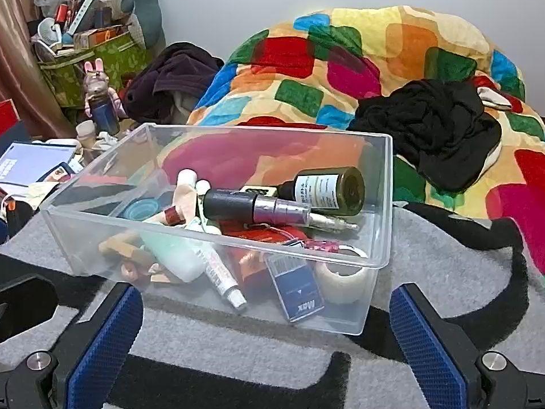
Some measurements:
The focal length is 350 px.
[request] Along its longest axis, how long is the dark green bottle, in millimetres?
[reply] 79 millimeters.
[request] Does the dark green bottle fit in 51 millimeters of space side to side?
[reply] Yes.
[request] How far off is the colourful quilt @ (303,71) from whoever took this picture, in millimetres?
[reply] 792 millimeters.
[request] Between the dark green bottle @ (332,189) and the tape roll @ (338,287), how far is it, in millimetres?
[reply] 105 millimeters.
